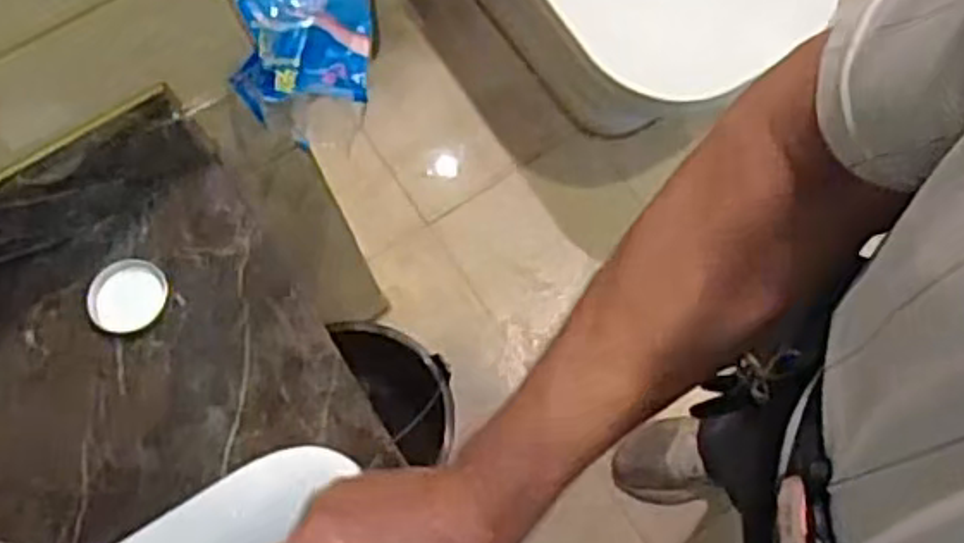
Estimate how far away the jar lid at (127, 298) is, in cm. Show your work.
Endpoints: (86, 298), (169, 298)
Actual size ≈ 6.6 cm
Size in the image = 169 - 86 = 83 px
Focal length ≈ 960 px
Depth = focal length * actual size / size in the image = 960 * 6.6 / 83 = 76.3 cm
